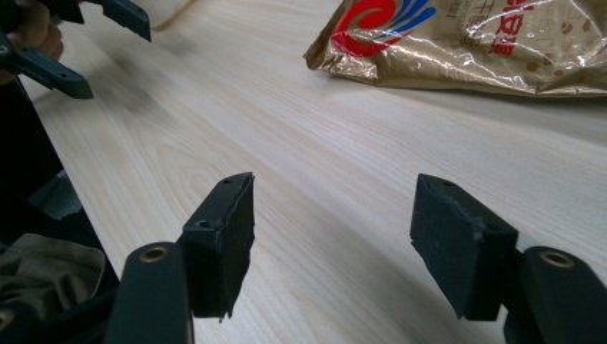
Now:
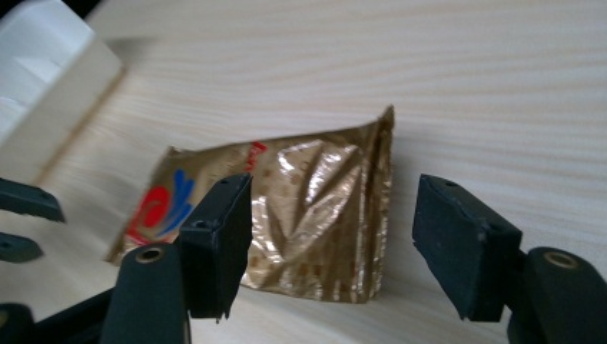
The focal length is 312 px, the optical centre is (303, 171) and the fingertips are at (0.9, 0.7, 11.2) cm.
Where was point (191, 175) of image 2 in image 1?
out of view
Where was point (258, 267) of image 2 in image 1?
[538, 71]
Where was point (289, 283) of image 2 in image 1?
[595, 86]
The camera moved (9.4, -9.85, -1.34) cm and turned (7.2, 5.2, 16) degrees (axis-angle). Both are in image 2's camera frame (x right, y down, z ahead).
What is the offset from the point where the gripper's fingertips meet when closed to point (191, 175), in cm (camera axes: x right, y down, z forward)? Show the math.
In image 1: out of view, so can't triangulate
Depth ≈ 20.4 cm
Right of the camera = (x - centre x) * depth / focal length = (191 - 303) * 20.4 / 312 = -7.3 cm
Down from the camera = (y - centre y) * depth / focal length = (175 - 171) * 20.4 / 312 = 0.3 cm
From the fingertips = (right, down, depth) - fingertips = (-7.3, 0.3, 20.4) - (0.9, 0.7, 11.2) = (-8.2, -0.4, 9.2) cm
Between the fingers? no
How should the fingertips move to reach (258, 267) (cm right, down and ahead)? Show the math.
In image 1: (538, 71)
Lens distortion: small
Corrected for the turn = (538, 71) rotated by (-7.2, -5.2, -16) degrees = (461, 66)
Disparity in x = 461 - 258 = 203 px
Pixels from centre = 461 - 303 = 158 px
Depth = (focal length * move right - pixels from centre * move ahead) / disparity = (312 * 9.4 - 158 * (-1.34)) / 203 = (2932.8 - (-211.72)) / 203 = 3144.52 / 203 = 15.5 cm
Right of the camera = (x - centre x) * depth / focal length = (258 - 303) * 15.5 / 312 = -2.2 cm
Down from the camera = (y - centre y) * depth / focal length = (267 - 171) * 15.5 / 312 = 4.8 cm
From the fingertips = (right, down, depth) - fingertips = (-2.2, 4.8, 15.5) - (0.9, 0.7, 11.2) = (-3.1, 4.1, 4.3) cm
Between the fingers? no
